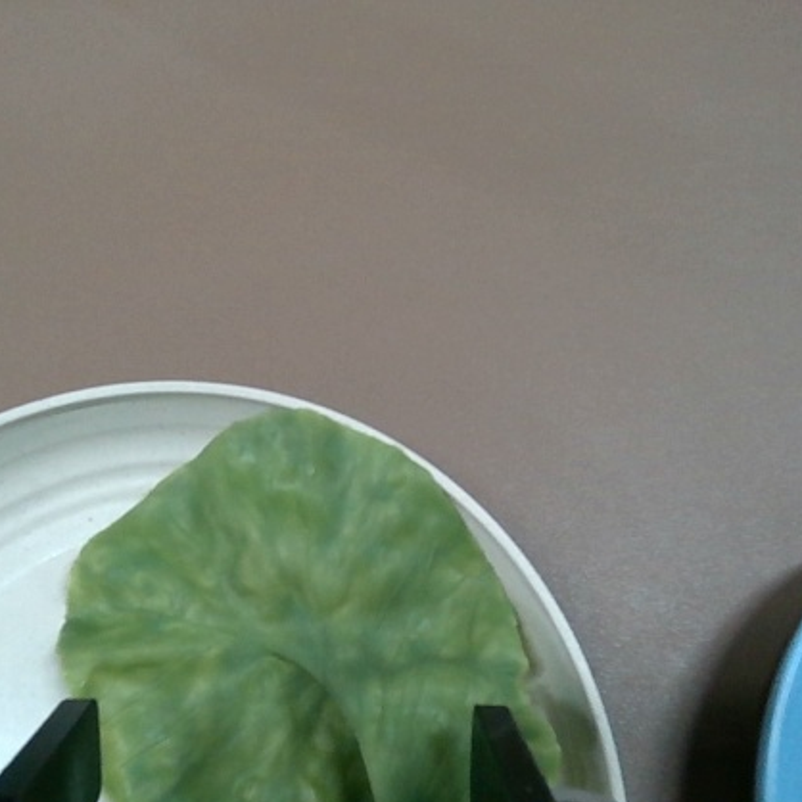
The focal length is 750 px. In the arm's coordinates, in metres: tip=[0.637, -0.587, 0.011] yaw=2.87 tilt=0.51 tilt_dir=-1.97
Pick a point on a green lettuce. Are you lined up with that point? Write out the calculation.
Green lettuce: pixel (290, 628)
Going straight down, the gripper lands at: (285, 750)
Gap right in the image ≈ 0.001 m
Gap up in the image ≈ 0.027 m
Image right, in the arm's axes = (cos(yaw), sin(yaw)) = (cos(2.87), sin(2.87)) = (-0.963, 0.268)
Image up, in the arm's axes = (-sin(yaw), cos(yaw)) = (-0.268, -0.963)
Move = gap right * image right + gap up * image up = 0.001 * (-0.963, 0.268) + 0.027 * (-0.268, -0.963) = (-0.008, -0.026) m
Target = tip + move = (0.637, -0.587) + (-0.008, -0.026) = (0.629, -0.613) m
Length of the move = sqrt((-0.008)^2 + (-0.026)^2) = 0.027 m
Lined up (within 0.02 m)? 0.027 >= 0.02, so no
